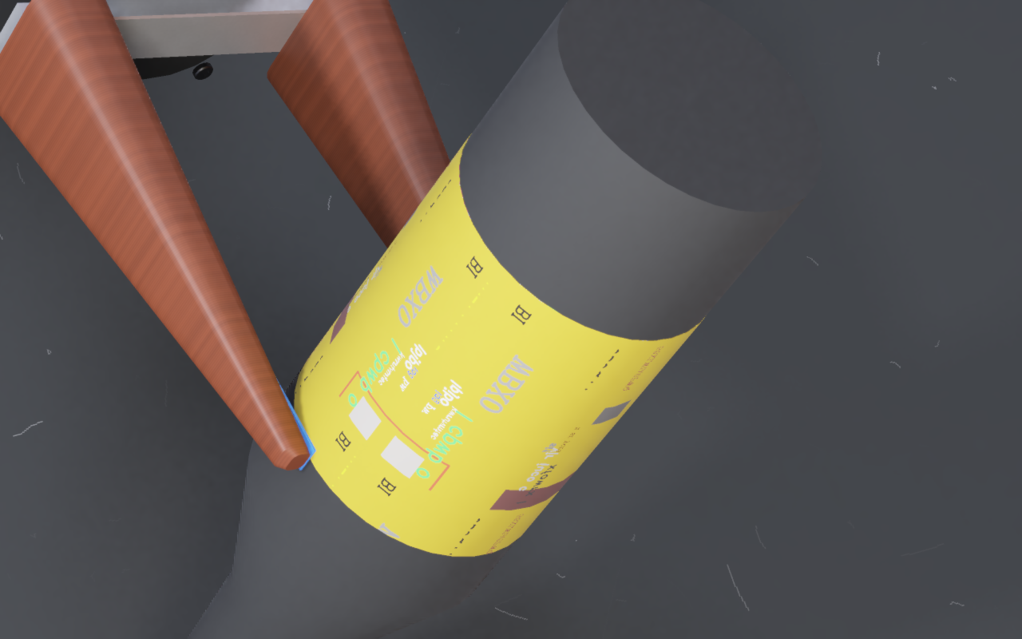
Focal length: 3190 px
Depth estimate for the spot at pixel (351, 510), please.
Approximately 67.0cm

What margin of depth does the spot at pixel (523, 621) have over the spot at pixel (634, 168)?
Approximately 21.8cm

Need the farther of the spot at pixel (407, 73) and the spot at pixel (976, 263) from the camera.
The spot at pixel (976, 263)

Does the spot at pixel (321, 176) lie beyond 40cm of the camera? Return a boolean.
True

